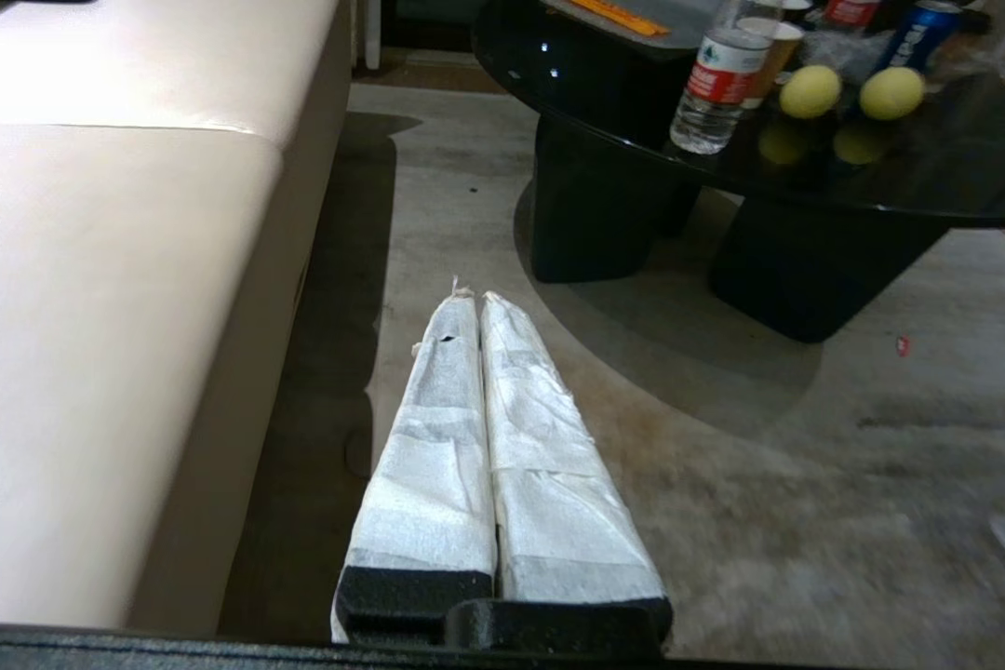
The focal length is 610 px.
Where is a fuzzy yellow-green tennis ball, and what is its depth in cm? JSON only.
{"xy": [891, 91], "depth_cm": 78.5}
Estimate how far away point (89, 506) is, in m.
0.339
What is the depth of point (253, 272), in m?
0.556
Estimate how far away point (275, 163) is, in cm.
67.4
